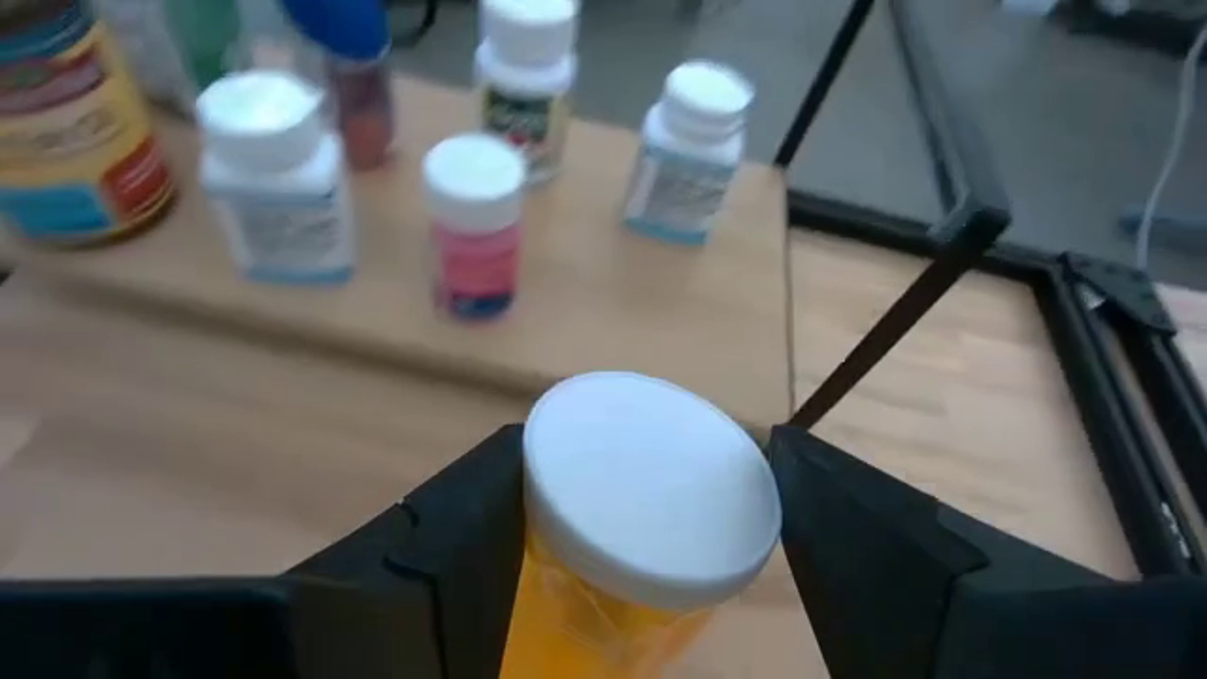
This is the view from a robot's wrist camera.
For the white cap at (651, 498), the width is 1.6 inches.
For the white bottle at (274, 180), the width is 2.0 inches.
The longest side of the white bottle at (274, 180) is approximately 3.4 inches.
